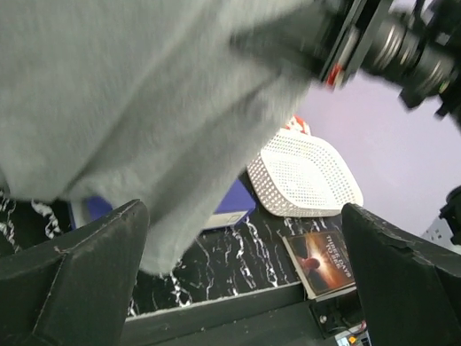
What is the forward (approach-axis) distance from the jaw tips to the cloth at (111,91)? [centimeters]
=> 17.5 centimeters
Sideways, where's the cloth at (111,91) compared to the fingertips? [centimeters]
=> Left: 13.0 centimeters
